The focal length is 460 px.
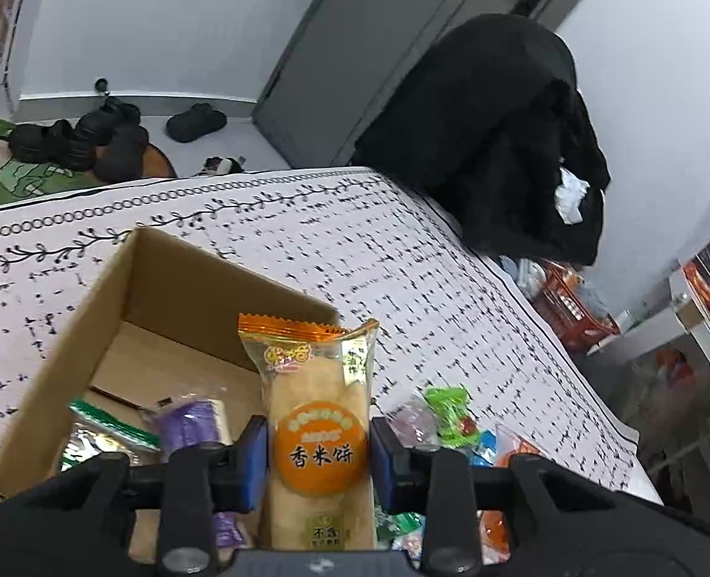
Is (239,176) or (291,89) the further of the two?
(291,89)

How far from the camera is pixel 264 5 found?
1285mm

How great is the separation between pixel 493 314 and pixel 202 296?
0.432 m

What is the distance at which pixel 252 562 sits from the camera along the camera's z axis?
5.7 centimetres

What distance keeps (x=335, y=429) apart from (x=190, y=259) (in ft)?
0.647

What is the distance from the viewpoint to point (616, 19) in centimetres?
84.5

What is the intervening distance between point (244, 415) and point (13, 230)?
25.5 centimetres

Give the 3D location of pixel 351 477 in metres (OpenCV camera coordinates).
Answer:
(0.000, 0.056, 0.127)

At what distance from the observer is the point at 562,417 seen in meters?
0.543

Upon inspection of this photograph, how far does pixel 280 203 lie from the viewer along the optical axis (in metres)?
0.530

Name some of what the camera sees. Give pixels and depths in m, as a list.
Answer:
- upright rice cracker packet [319,431]: 0.130 m
- open cardboard box [154,303]: 0.310 m
- black coat [501,133]: 0.628 m

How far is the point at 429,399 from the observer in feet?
1.410

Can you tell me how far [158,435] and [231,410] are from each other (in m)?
0.073

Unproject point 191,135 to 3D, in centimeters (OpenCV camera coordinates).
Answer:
(-52.7, -51.1, 136.4)

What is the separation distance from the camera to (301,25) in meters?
1.442

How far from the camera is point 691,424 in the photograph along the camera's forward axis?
0.775 metres

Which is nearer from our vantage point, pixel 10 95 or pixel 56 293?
pixel 56 293

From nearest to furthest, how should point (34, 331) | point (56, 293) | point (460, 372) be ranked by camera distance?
point (34, 331) → point (56, 293) → point (460, 372)
